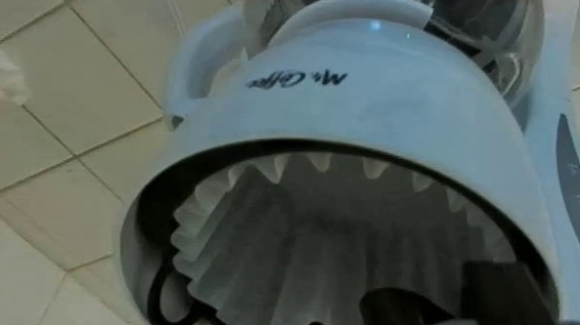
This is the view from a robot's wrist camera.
Depth to point (450, 175), please. [m] 0.185 meters
Camera distance of point (577, 199) in m? 0.314 meters
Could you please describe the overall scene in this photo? A white Mr. Coffee coffee maker is seen close up from above, with its brewing compartment open and a fluted paper filter sitting inside. Behind it is a surface of pale square tiles, and dark parts that look like gripper fingers show along the bottom edge.
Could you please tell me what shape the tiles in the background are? Square or rectangular.
From where the camera is, is point (493, 115) the more distant one compared to the white fluted paper filter @ (327, 257)? (yes/no) No
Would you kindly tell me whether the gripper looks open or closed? The gripper appears to be open, with its dark fingers apart at the bottom of the view.
